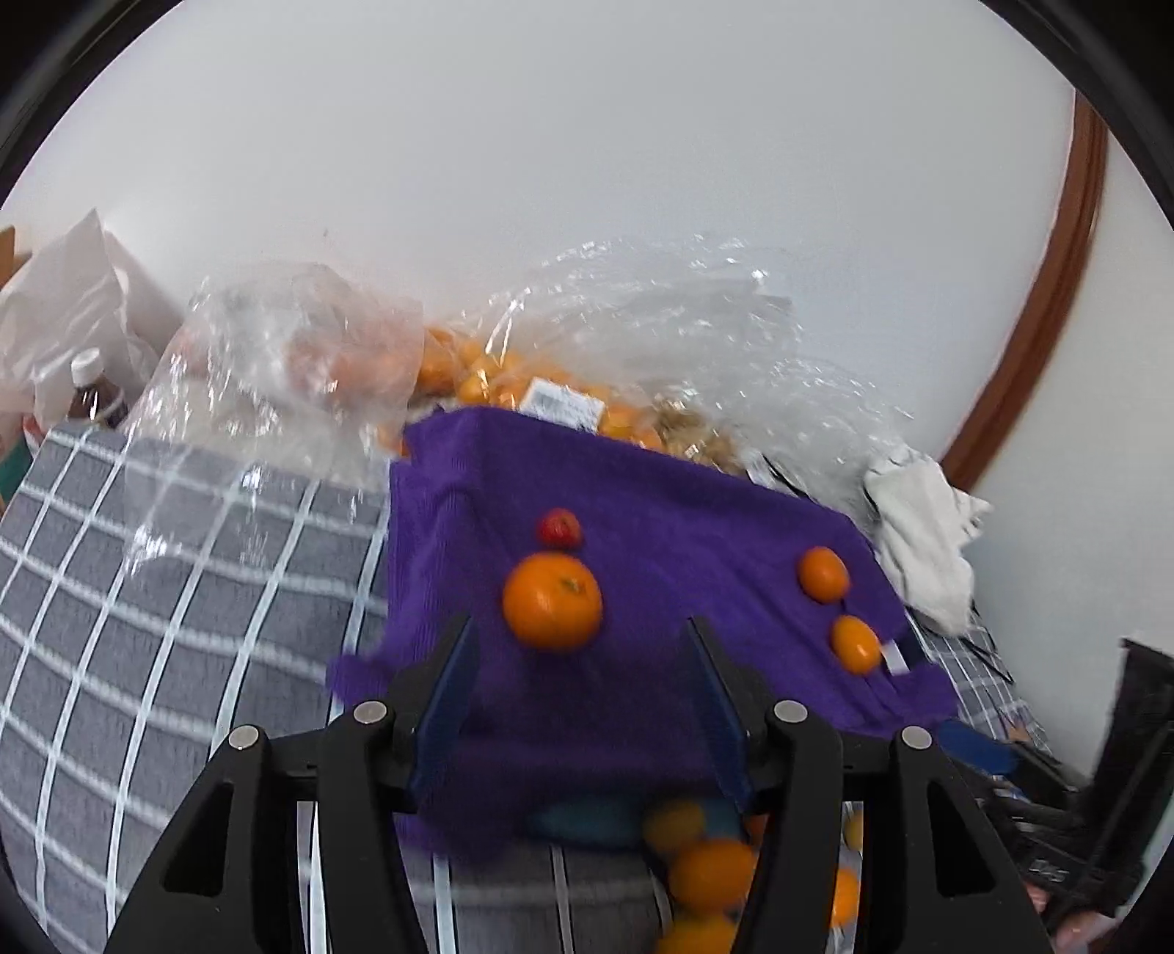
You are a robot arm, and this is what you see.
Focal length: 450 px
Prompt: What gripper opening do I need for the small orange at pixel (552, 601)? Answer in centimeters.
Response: about 4.2 cm

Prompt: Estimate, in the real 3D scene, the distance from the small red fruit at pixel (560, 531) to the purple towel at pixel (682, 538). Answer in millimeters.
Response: about 99 mm

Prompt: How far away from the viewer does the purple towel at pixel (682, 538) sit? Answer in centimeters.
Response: about 29.5 cm

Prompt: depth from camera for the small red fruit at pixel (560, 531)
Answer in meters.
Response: about 0.234 m

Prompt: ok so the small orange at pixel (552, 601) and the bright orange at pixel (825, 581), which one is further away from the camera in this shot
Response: the bright orange

